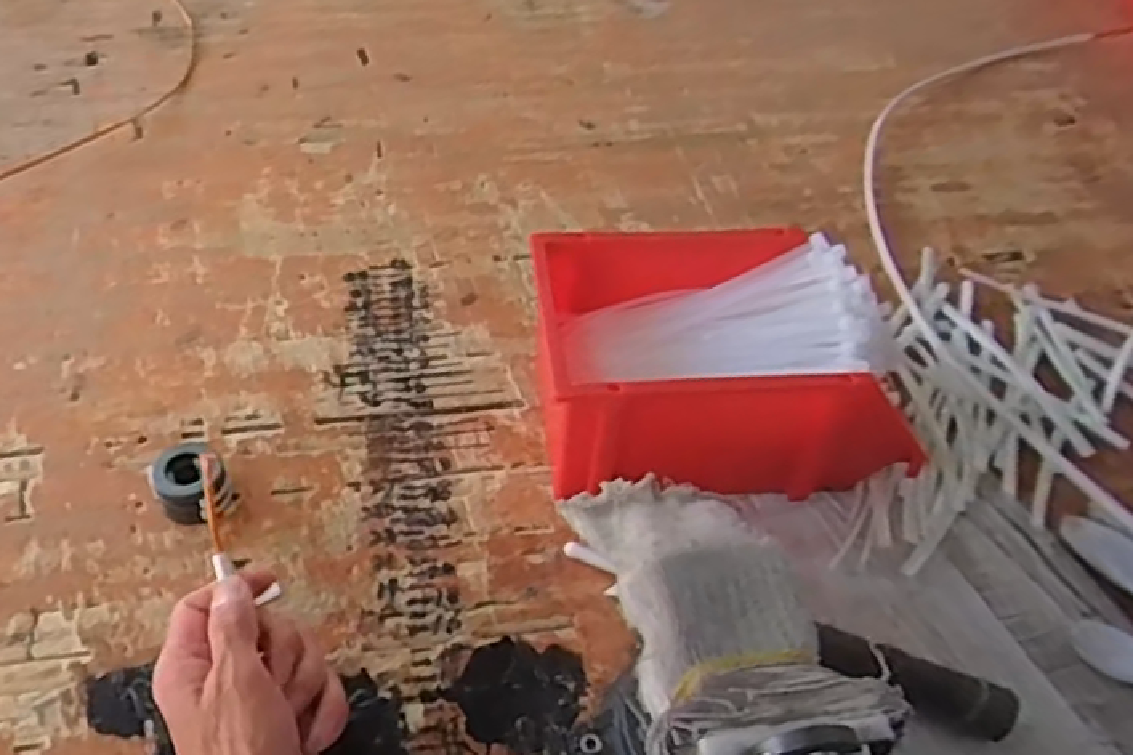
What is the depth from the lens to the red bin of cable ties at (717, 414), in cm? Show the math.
Edges: (543, 421), (908, 421)
Real size across the view ≈ 24.4 cm
Size in the image = 908 - 543 = 365 px
Focal length ≈ 910 px
Depth = focal length × real size / size in the image = 910 × 24.4 / 365 = 60.8 cm
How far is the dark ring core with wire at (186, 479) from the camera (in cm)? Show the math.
Edges: (166, 450), (202, 523)
Real size across the view ≈ 5.2 cm
Size in the image = √((202 - 166)² + (523 - 450)²) = 81 px
Depth = focal length × real size / size in the image = 910 × 5.2 / 81 = 58.4 cm
